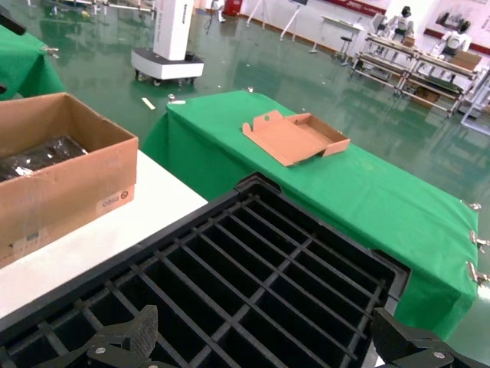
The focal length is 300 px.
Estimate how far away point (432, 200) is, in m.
1.175
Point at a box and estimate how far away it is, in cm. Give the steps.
Pixel: (63, 195)
Endpoints: (10, 180), (135, 180)
Apparent size = 135 - 10 = 125 px
Physical size: about 22.2 cm
Depth = focal length * physical size / apparent size = 300 * 22.2 / 125 = 53.3 cm
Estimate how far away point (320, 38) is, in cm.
716.4
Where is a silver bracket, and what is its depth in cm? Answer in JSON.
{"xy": [473, 238], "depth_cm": 103.7}
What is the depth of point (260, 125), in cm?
121.8
